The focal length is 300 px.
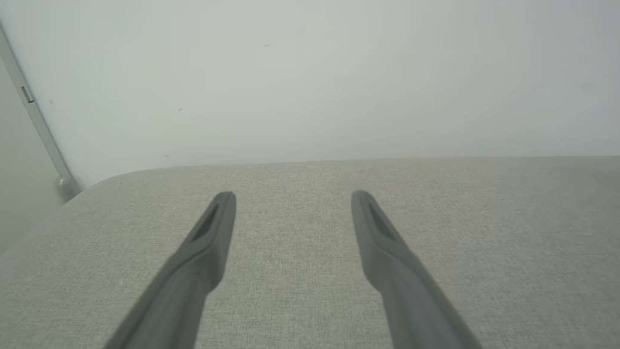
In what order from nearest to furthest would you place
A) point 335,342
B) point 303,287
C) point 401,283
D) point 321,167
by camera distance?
point 401,283 → point 335,342 → point 303,287 → point 321,167

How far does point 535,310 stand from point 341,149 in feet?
1.620

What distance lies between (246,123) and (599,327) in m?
0.618

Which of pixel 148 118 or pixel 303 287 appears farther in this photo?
pixel 148 118

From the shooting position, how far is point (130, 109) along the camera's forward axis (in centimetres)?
65.3

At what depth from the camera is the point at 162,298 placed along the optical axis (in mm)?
65

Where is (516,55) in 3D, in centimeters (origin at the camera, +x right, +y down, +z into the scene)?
(40.1, -23.2, 56.5)

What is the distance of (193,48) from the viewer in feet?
1.921

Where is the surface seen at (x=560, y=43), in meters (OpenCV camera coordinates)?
(0.481, -0.251, 0.550)

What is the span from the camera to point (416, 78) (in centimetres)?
59.3

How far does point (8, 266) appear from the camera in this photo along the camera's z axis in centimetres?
29.7

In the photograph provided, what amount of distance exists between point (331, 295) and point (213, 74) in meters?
0.530

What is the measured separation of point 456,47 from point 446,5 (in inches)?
3.10

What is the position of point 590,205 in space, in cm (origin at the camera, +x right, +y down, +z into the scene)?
(31.7, 3.5, 32.1)

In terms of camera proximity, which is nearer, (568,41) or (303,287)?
(303,287)

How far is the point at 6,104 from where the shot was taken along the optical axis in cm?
58.1

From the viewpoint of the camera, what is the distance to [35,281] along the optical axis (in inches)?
10.59

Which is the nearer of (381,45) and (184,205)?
(184,205)

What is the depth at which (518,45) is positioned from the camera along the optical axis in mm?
556

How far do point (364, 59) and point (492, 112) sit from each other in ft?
0.970

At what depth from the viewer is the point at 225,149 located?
69.2cm

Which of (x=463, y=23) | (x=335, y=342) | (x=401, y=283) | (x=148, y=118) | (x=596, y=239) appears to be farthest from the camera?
(x=148, y=118)

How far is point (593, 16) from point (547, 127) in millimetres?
218
